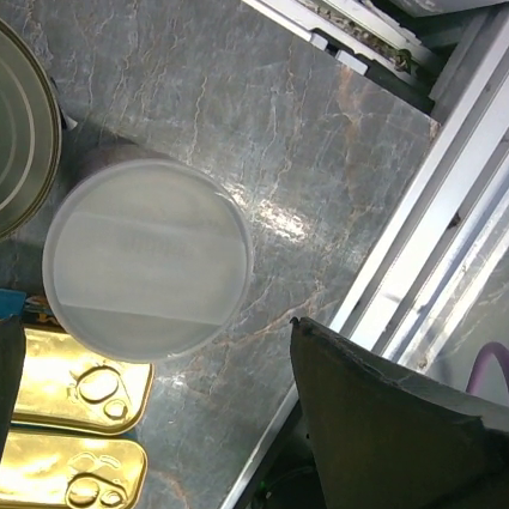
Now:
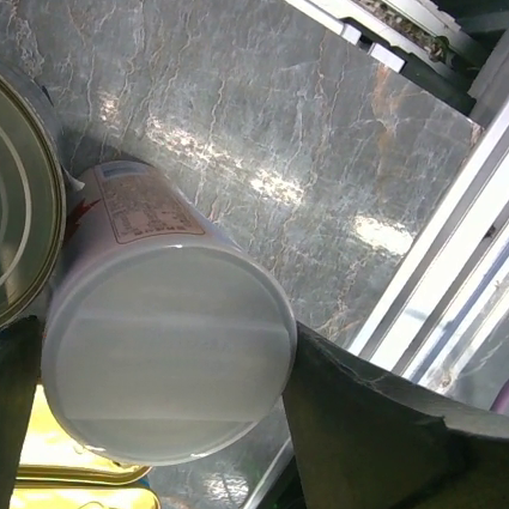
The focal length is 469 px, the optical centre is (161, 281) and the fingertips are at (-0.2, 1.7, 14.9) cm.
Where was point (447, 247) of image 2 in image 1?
[415, 233]
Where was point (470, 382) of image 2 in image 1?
[447, 365]
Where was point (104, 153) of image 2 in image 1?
[103, 137]
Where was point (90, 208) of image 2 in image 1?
[89, 163]
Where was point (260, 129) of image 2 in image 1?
[239, 120]
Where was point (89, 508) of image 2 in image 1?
[81, 459]
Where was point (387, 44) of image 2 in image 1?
[352, 52]
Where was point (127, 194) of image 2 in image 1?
[120, 153]
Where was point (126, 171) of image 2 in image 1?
[121, 147]
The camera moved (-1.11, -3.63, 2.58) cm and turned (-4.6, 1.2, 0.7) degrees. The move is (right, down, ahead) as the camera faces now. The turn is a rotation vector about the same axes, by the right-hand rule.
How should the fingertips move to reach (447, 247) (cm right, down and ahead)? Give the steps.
In image 1: (415, 233)
Lens distortion: small
Without the rotation = (415, 233) rotated by (4.6, -1.2, -0.7) degrees = (404, 192)
Parallax in y = 192 − 247 = -55 px
Pixels from centre = 192 − 281 = -89 px
Depth = (focal length × move down − pixels from centre × move ahead) ÷ parallax = (469 × (-3.63) − (-89) × 2.58) ÷ (-55) = (-1702.47 − (-229.62)) ÷ (-55) = -1472.85 ÷ (-55) = 26.8 cm
Right of the camera ≈ 16.6 cm
Down from the camera ≈ -2.0 cm
From the fingertips = (right, down, depth) − fingertips = (16.6, -2.0, 26.8) − (-0.2, 1.7, 14.9) = (16.8, -3.7, 11.9) cm
Would the fingertips close on that exact spot? no
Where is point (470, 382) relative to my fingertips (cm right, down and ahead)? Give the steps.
In image 1: (447, 365)
Lens distortion: small
Without the rotation = (447, 365) rotated by (4.6, -1.2, -0.7) degrees = (431, 322)
Parallax in y = 322 − 382 = -60 px
Pixels from centre = 322 − 281 = 41 px
Depth = (focal length × move down − pixels from centre × move ahead) ÷ parallax = (469 × (-3.63) − 41 × 2.58) ÷ (-60) = (-1702.47 − 105.78) ÷ (-60) = -1808.25 ÷ (-60) = 30.1 cm
Right of the camera ≈ 20.0 cm
Down from the camera ≈ 6.6 cm
From the fingertips = (right, down, depth) − fingertips = (20.0, 6.6, 30.1) − (-0.2, 1.7, 14.9) = (20.2, 4.9, 15.2) cm
Would the fingertips close on that exact spot? no
